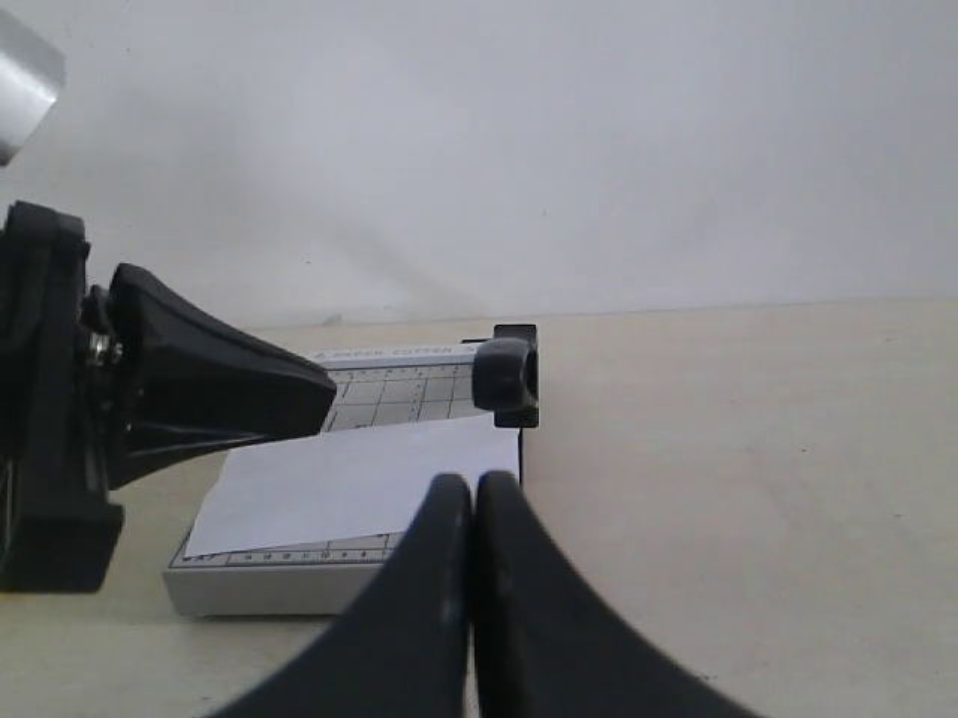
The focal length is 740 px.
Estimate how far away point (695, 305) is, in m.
0.679
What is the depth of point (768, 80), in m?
0.582
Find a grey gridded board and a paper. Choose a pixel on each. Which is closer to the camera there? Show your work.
Grey gridded board: pixel (397, 385), depth ≈ 52.9 cm
Paper: pixel (354, 482), depth ≈ 42.8 cm
Depths: 42.8 < 52.9
Answer: paper
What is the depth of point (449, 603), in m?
0.080
